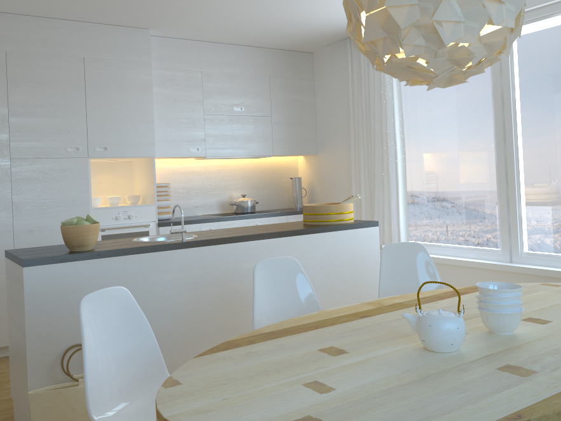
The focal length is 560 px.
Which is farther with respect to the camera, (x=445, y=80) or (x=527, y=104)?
(x=527, y=104)

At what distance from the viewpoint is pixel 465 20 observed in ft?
5.68

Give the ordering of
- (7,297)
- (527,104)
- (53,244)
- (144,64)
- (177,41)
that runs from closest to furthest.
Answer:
1. (7,297)
2. (527,104)
3. (53,244)
4. (144,64)
5. (177,41)

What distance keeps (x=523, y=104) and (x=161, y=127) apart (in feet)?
10.3

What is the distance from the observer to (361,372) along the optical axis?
162 cm

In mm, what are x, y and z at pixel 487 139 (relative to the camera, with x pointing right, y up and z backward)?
(1694, 580, -4589)

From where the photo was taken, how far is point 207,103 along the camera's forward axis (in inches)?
218

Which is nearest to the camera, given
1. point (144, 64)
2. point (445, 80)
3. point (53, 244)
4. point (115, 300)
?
point (445, 80)

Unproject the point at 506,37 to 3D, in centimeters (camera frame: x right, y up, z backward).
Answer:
(75, 57, -183)

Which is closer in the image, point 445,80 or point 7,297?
point 445,80

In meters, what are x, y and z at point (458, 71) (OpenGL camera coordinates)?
(0.61, 0.47, -1.90)

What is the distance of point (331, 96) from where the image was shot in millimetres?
6038

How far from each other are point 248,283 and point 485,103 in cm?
254

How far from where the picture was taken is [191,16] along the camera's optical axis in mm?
4657

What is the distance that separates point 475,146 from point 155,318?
3001 millimetres

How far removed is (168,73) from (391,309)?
3.74 meters

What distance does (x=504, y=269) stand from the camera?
440cm

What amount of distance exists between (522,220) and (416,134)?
1.29 meters

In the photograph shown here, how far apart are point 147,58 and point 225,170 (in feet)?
5.23

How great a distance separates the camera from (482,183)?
4.66 m

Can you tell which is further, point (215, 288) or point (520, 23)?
point (215, 288)

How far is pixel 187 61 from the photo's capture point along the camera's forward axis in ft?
17.7

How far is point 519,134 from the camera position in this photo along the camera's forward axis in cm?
435
